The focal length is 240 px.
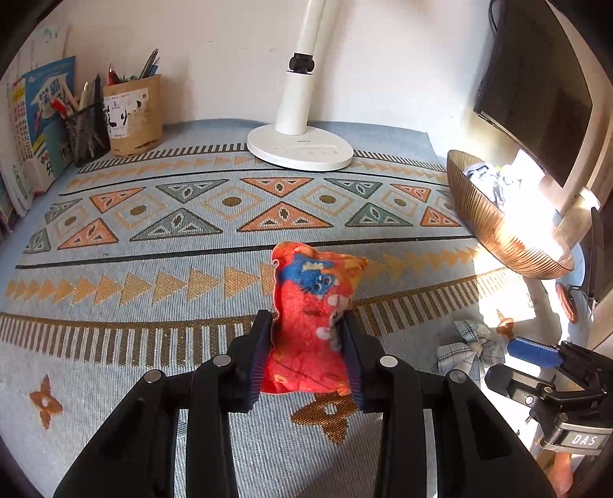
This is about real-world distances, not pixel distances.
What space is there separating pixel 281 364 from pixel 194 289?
8.3cm

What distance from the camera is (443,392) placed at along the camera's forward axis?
0.06m

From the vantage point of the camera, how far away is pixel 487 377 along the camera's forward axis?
9.9cm

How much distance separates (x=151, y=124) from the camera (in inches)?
10.05

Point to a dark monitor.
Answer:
[536,84]

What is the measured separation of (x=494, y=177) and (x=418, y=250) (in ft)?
0.45

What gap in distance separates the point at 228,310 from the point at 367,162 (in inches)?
12.13

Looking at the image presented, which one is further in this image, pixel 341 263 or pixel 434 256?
pixel 434 256

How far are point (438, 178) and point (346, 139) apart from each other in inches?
7.36

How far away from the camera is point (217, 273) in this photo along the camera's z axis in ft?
0.53

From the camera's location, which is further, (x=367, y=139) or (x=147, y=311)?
(x=367, y=139)

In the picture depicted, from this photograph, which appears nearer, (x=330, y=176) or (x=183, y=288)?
(x=183, y=288)

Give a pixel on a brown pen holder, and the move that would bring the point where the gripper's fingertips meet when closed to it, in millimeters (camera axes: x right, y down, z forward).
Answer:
(132,111), offset (-237, -234, 84)

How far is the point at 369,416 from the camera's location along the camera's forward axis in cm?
11.0

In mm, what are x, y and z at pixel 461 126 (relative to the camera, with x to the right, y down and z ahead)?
(403, -329, 435)

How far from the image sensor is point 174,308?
0.446 feet

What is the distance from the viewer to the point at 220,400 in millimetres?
60

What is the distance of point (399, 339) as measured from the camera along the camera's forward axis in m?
0.15

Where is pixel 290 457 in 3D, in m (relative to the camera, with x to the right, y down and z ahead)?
(-0.007, 0.106, 0.089)
